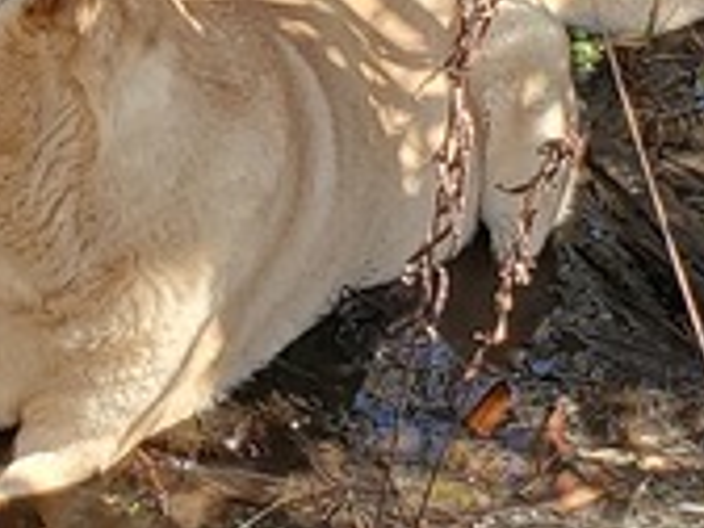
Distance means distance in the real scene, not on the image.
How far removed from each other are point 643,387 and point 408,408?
43cm

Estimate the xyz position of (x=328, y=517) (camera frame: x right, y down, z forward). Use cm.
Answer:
(-4, 43, 421)

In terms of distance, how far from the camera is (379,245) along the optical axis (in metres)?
4.72

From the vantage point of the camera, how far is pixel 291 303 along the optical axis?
4.51 m

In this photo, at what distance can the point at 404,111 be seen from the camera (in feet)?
15.5

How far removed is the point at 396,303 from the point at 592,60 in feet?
2.60

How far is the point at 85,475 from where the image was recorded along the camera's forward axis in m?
4.15

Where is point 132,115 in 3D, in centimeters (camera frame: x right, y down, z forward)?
(-35, -24, 394)

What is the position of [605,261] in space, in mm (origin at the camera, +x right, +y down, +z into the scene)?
(488, -4, 4901)

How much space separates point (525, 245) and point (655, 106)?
6.70 ft

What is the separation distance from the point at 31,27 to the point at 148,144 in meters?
0.33

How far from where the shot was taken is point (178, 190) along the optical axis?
4.08 metres

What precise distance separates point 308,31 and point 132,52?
0.68 m

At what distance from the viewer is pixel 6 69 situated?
151 inches

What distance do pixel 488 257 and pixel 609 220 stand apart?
249mm

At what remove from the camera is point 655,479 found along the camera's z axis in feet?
14.4

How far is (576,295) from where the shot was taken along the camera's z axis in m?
4.82

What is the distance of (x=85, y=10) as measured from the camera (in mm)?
3742

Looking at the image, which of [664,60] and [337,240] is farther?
[664,60]
